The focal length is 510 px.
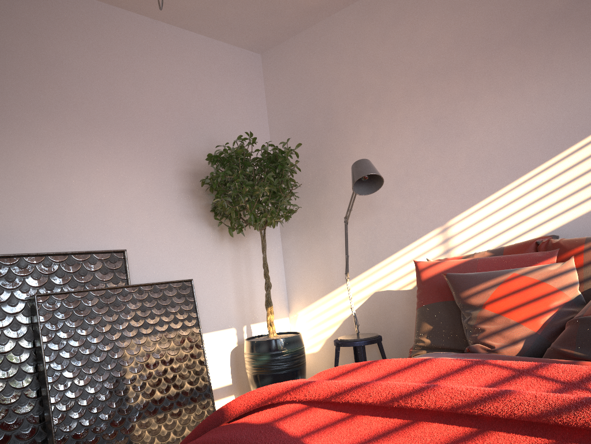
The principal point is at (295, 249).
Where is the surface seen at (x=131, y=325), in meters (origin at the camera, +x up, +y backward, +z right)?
(-0.46, -3.10, -0.99)

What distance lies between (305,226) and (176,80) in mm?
1490

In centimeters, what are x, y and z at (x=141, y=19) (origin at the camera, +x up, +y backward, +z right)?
(163, -362, -109)

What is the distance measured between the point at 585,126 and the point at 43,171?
3.08 m

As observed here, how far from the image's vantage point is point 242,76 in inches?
169

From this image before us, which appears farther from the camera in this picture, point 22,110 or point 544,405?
point 22,110

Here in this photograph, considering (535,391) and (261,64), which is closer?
(535,391)

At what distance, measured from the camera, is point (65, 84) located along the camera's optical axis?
3.17 metres

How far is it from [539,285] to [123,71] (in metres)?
2.90

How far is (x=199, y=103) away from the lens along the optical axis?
3914 mm

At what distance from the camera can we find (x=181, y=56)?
3842mm

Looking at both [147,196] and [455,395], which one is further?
[147,196]

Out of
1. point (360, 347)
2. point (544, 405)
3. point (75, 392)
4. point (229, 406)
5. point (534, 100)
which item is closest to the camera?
point (544, 405)

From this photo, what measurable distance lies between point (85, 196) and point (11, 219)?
46 centimetres

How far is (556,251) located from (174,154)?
2.56m

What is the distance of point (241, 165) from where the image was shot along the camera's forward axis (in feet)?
11.8

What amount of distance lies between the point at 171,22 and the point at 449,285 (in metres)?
2.79

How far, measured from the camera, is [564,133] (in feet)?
9.35

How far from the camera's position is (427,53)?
11.1 feet

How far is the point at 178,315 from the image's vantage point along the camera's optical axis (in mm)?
3343

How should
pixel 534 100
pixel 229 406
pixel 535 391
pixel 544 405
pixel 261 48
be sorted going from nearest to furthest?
pixel 544 405 → pixel 535 391 → pixel 229 406 → pixel 534 100 → pixel 261 48

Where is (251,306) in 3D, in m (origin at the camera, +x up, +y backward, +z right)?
(-0.45, -4.07, -0.35)

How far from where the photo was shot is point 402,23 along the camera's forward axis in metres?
3.51
